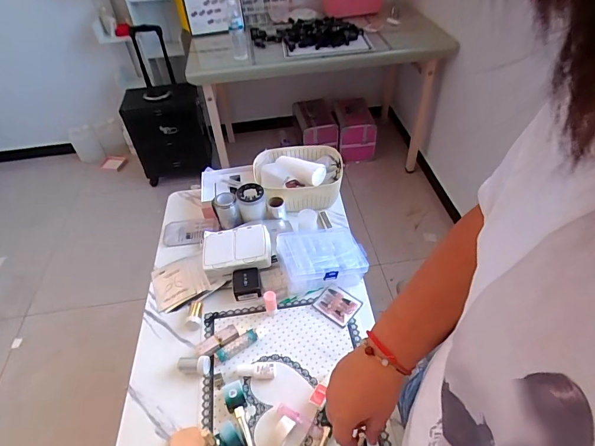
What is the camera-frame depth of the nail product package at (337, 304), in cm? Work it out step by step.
Edges: (321, 293), (353, 316)
Physical size across the line of sight ≈ 7.8 cm
Apparent size = √((353 - 321)² + (316 - 293)²) = 39 px
Focal length ≈ 380 px
Distance from the camera = focal length · physical size / apparent size = 380 · 7.8 / 39 = 76.0 cm
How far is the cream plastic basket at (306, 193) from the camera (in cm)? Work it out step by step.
Edges: (253, 176), (342, 176)
Physical size across the line of sight ≈ 22.2 cm
Apparent size = 342 - 253 = 89 px
Distance from the camera = focal length · physical size / apparent size = 380 · 22.2 / 89 = 94.8 cm
